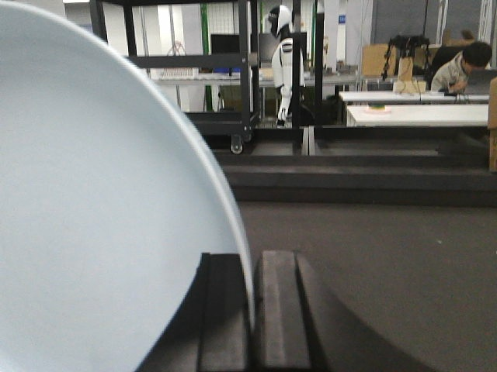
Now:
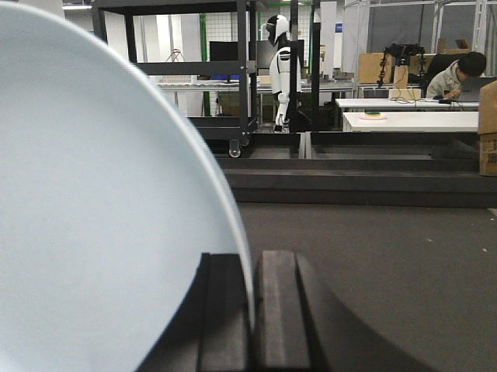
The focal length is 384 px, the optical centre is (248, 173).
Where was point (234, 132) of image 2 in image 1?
[235, 127]
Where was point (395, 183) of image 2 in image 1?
[402, 181]
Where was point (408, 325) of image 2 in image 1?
[419, 335]
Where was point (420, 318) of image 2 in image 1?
[431, 326]
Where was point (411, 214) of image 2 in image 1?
[419, 213]
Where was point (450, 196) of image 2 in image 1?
[460, 194]
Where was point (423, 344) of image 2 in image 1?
[435, 355]
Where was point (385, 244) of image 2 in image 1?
[393, 246]
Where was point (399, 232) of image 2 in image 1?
[407, 232]
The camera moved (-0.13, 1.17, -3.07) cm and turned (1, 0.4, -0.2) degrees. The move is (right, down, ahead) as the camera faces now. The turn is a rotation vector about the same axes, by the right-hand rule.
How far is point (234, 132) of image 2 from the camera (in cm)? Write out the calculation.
Match in image 1: (235, 127)
Lens distortion: small
Without the rotation = (235, 127) rotated by (-1, -0.4, 0.2) degrees = (232, 134)
Shift in x = 232 - 234 = -2 px, too small to triangulate
Estimated depth ~ 169.5 cm
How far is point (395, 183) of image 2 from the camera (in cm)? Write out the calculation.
Match in image 1: (402, 181)
Lens distortion: small
Without the rotation = (402, 181) rotated by (-1, -0.4, 0.2) degrees = (399, 188)
Shift in y = 188 - 183 = 5 px, too small to triangulate
Estimated depth ~ 96.0 cm
